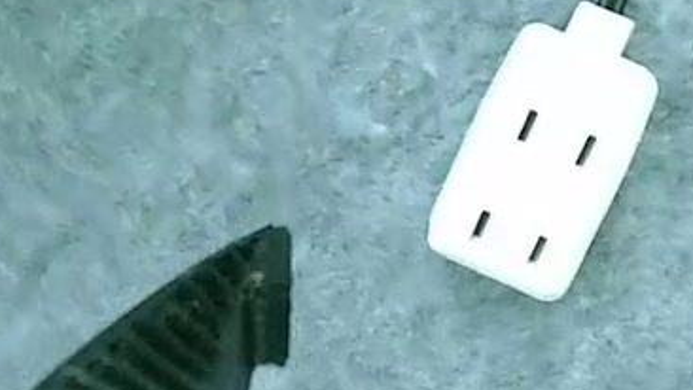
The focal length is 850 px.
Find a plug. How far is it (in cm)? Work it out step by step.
Position in the image: (546, 154)
Edges: (488, 277), (611, 13)
Span in the image = √((611 − 488)² + (277 − 13)²) = 291 px
Actual span ≈ 5.8 cm
Depth = focal length × actual span ÷ span in the image = 850 × 5.8 ÷ 291 = 16.9 cm
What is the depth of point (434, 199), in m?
0.197
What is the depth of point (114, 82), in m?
0.210
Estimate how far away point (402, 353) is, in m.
0.205
